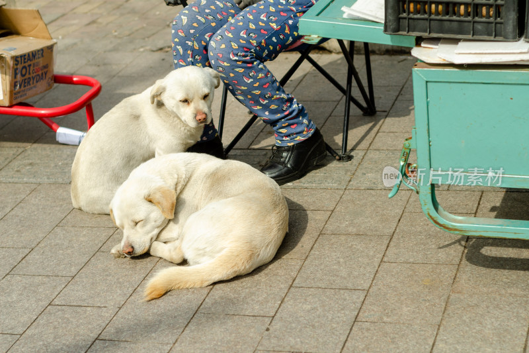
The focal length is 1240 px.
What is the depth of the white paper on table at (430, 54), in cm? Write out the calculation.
Edges: (411, 50), (449, 62)
Real span ≈ 16.0 cm
Apparent span = √((449 − 411)² + (62 − 50)²) = 40 px
Depth = focal length × real span / apparent span = 1240 × 16.0 / 40 = 496.0 cm
